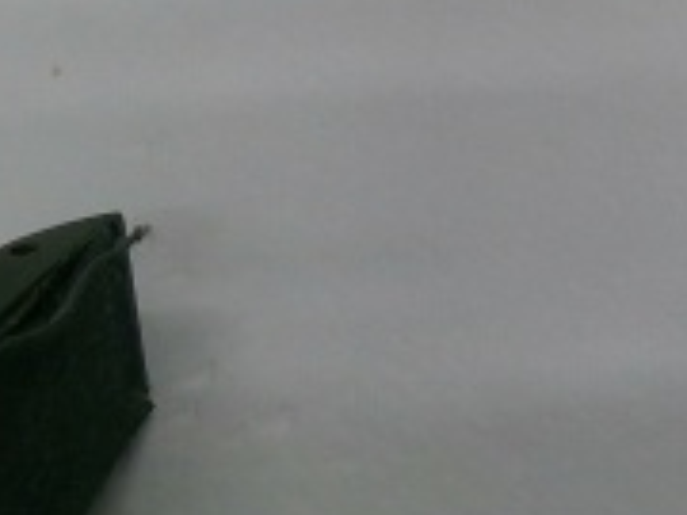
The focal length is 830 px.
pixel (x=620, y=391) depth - 0.096 meters.
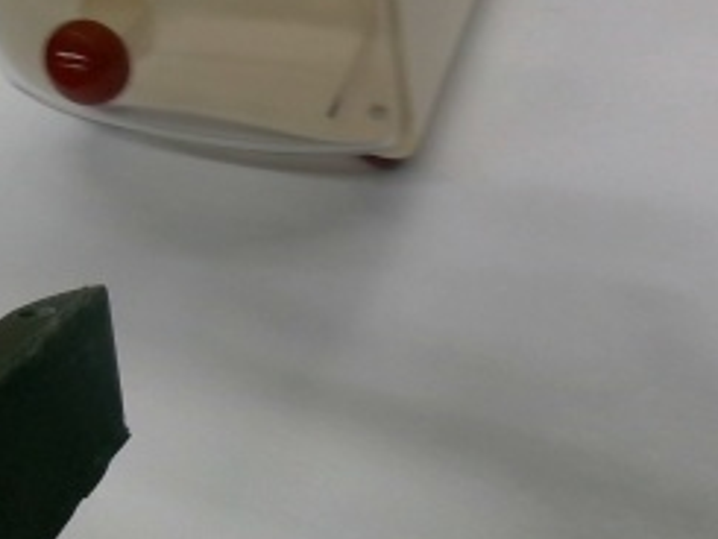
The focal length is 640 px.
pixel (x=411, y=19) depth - 0.188 meters.
